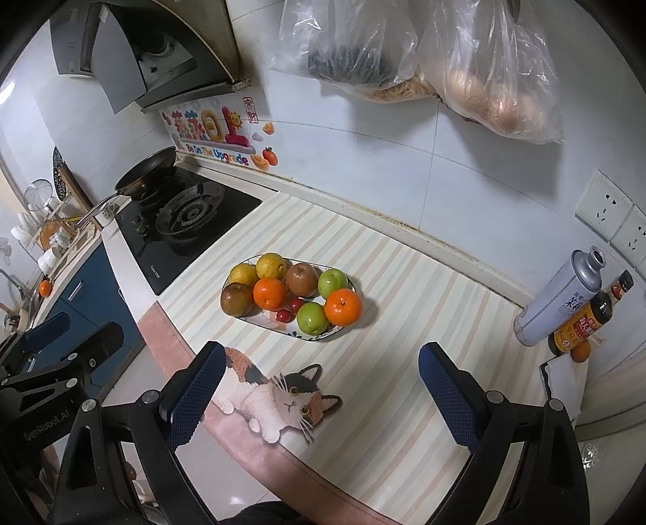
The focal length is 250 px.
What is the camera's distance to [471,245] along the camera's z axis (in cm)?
43.8

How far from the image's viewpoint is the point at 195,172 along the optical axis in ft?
3.046

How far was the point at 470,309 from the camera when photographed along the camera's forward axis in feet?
1.432

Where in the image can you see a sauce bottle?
[587, 318]

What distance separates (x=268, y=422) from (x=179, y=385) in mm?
357

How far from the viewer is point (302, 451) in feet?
1.090

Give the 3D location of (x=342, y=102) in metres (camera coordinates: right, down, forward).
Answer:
(0.039, -0.321, 0.384)

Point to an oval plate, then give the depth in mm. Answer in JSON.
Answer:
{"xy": [262, 323], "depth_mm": 455}

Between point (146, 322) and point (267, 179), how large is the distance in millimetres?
540

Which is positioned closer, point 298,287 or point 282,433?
point 282,433

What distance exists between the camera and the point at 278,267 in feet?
1.584

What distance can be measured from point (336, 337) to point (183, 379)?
380 mm

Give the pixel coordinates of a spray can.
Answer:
[560, 301]

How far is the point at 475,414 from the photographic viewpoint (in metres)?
0.063

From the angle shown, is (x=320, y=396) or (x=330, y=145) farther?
(x=330, y=145)

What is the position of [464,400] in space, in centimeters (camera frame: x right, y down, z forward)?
(5.1, 4.5, 7.0)

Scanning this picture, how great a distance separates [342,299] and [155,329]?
0.455 metres

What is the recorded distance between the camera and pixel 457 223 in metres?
0.427

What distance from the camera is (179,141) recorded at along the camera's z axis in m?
0.947

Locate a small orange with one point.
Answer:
[580,352]

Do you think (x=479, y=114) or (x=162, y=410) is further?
(x=479, y=114)
